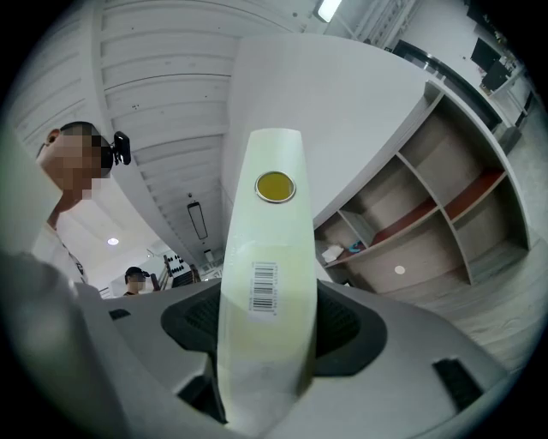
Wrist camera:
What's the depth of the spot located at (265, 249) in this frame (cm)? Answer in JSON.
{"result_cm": 8.3}
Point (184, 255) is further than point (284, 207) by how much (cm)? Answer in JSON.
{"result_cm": 305.8}
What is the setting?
It is an indoor room with a white ceiling, lights and a shelving unit.
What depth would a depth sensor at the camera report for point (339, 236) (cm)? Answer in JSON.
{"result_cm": 70.5}
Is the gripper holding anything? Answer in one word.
Yes
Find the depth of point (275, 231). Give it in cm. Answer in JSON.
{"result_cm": 8.8}
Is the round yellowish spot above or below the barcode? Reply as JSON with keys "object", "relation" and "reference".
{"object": "round yellowish spot", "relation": "above", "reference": "barcode"}
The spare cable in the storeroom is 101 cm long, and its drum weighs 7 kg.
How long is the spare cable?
101 cm
